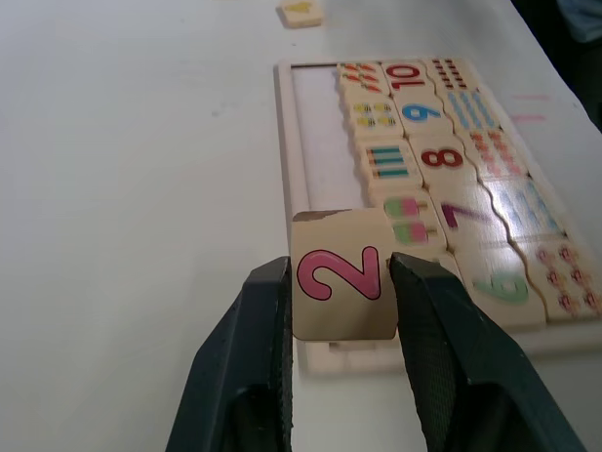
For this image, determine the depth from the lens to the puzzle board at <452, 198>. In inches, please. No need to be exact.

7

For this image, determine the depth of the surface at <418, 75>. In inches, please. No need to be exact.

10

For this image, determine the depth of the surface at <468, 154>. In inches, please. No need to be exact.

8

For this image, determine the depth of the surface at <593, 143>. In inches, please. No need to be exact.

8

